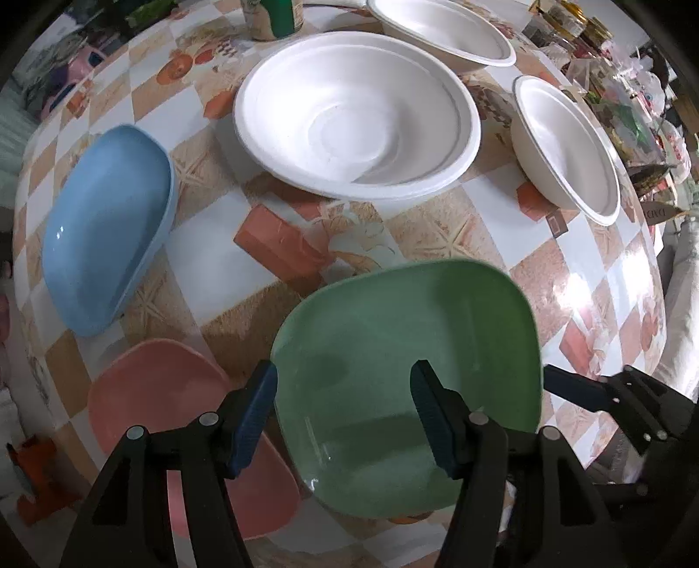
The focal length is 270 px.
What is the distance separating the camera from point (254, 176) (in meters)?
0.148

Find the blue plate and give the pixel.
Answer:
(104,227)

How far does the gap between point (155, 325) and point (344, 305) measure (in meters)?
0.122

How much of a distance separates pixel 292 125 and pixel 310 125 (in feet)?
0.044

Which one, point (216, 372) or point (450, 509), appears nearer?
point (216, 372)

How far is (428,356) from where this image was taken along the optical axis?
14.7 cm

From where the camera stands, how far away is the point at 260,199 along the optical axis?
0.484ft

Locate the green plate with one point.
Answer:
(406,385)

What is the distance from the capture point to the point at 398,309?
14.1 centimetres

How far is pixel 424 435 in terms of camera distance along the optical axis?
0.144 m

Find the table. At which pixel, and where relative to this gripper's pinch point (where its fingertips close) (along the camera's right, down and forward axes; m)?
(441, 227), offset (0.061, -0.078, 0.022)

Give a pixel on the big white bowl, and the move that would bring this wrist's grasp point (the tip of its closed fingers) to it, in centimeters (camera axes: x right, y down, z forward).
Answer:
(358, 117), offset (1.1, -15.4, 1.7)

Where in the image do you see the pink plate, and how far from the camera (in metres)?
(174, 419), 0.132 metres

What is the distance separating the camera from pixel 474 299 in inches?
5.34

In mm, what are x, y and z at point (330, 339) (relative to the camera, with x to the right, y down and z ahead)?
(-7, 22, 141)

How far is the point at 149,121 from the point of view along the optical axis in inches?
5.65

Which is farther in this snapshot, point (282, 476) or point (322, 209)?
point (322, 209)

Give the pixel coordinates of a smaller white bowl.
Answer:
(568, 148)

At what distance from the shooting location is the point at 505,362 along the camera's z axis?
0.433ft

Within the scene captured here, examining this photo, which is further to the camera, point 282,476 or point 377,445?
point 377,445

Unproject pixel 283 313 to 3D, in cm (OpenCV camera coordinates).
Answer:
(-3.3, 0.9, 14.6)

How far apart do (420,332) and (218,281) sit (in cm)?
12.0

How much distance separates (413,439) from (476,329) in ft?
0.251
